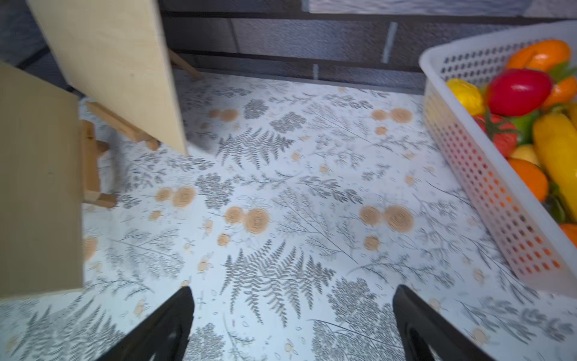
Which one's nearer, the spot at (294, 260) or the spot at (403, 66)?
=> the spot at (294, 260)
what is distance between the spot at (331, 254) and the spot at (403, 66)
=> 15.9 inches
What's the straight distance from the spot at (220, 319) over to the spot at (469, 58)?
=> 20.6 inches
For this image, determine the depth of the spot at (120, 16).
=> 10.1 inches
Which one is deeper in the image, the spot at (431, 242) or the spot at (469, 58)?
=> the spot at (469, 58)
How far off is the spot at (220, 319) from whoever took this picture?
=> 10.3 inches
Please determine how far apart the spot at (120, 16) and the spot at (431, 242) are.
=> 19.5 inches
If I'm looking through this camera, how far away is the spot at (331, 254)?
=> 11.2 inches
